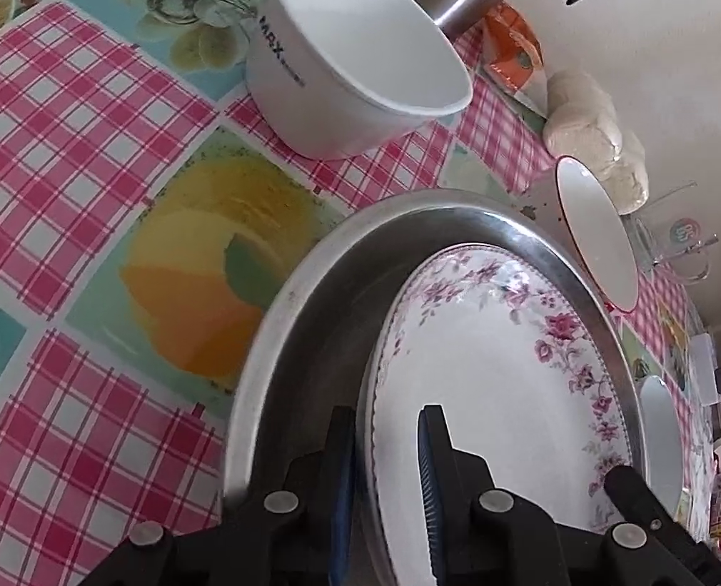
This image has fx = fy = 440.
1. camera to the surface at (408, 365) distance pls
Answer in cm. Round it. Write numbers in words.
Sixteen centimetres.
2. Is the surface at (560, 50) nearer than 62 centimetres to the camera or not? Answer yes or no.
Yes.
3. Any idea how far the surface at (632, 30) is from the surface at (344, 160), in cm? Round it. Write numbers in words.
Forty-six centimetres.
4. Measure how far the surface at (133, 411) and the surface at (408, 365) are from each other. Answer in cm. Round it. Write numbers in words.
Ten centimetres.
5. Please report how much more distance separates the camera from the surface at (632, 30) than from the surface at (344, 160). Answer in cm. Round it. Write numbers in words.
Seventeen centimetres.
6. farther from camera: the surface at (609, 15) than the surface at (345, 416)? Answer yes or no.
Yes.
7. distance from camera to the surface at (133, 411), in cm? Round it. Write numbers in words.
Thirteen centimetres.
